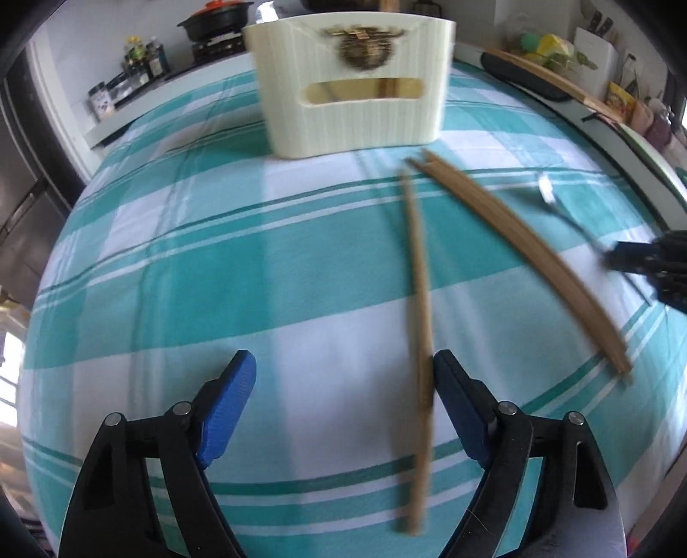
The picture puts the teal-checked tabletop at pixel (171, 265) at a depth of 15.9 cm.
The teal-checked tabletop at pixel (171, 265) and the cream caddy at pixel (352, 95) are 18.4 cm apart.
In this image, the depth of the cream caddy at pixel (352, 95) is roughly 16.6 cm.
